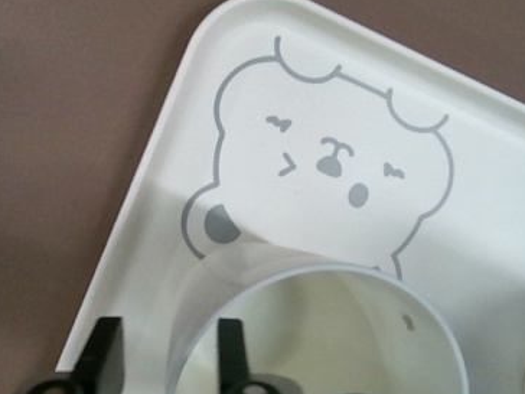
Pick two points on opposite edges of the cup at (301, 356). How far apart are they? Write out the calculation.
Real size ≈ 7.2 cm
Opposite edges: (166, 380), (450, 330)
Size in pixels = √((450 - 166)² + (380 - 330)²) = 288 px
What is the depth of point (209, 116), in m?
0.207
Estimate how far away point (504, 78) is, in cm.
23.0
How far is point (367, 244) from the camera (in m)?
0.218
